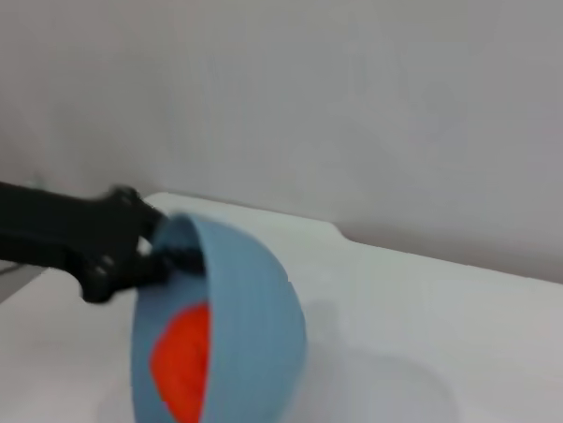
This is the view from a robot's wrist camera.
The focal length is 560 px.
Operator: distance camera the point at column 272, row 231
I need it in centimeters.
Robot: That's 69.2 centimeters.
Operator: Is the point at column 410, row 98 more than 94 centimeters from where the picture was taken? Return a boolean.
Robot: False
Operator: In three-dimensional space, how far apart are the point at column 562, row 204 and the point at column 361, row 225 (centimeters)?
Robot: Around 21.5 centimeters, point to point.
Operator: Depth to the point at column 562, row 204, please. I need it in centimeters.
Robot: I'd say 50.6 centimeters.
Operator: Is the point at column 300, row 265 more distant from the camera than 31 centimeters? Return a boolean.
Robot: True
